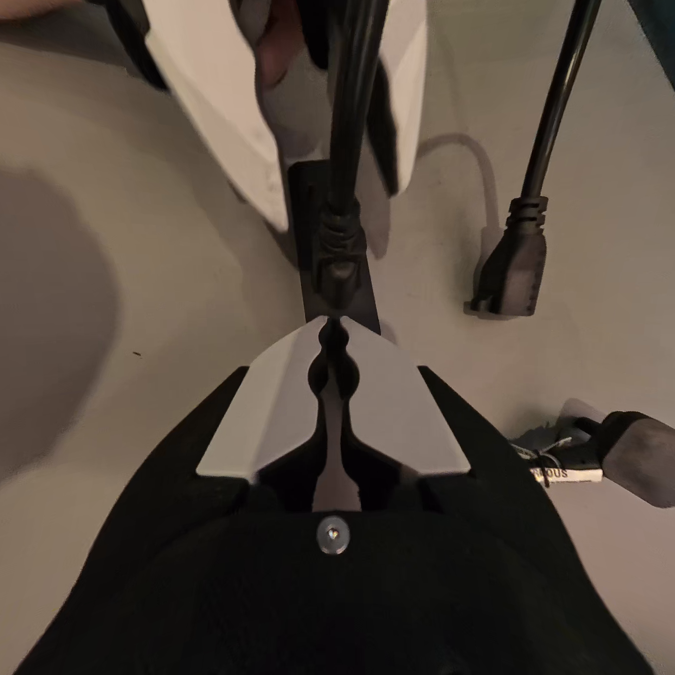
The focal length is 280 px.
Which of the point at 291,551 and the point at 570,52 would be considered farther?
the point at 570,52

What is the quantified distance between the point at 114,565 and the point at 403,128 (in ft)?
0.430

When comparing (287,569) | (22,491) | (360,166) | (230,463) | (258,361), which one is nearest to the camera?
(287,569)

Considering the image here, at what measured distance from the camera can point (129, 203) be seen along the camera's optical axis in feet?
0.600

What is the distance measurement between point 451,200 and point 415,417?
0.177 m

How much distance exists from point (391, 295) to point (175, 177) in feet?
0.536

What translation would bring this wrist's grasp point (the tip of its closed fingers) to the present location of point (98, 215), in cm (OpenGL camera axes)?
(-15.1, 7.1, -3.4)

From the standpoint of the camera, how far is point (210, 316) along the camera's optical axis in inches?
6.68

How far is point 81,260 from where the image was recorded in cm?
17.3

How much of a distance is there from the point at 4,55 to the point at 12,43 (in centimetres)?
1.3

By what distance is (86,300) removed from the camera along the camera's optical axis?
168 mm

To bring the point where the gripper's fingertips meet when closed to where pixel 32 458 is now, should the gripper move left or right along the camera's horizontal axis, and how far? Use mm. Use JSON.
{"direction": "left", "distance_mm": 158}

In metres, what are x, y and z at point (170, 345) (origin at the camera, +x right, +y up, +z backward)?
(-0.097, -0.004, -0.164)

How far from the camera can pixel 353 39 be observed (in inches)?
2.49

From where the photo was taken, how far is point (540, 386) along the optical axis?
17.1cm

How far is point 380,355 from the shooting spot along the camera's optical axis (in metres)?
0.102

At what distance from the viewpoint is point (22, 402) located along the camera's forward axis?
0.502 ft

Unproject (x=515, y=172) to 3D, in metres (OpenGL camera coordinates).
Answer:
(0.129, 0.120, -0.206)

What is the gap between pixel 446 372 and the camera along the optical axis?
17.0 cm

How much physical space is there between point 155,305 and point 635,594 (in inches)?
12.10

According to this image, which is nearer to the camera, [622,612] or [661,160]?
[622,612]

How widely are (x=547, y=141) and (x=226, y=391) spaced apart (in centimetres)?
18.3

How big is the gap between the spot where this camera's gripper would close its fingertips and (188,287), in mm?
97

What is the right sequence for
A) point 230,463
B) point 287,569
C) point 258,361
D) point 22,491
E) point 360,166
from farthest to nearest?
point 360,166
point 22,491
point 258,361
point 230,463
point 287,569

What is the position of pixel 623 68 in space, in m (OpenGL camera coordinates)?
(0.236, 0.222, -0.234)

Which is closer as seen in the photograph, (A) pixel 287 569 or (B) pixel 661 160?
(A) pixel 287 569

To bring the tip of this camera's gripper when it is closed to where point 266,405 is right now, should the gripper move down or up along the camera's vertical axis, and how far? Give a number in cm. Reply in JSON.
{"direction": "down", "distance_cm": 2.6}
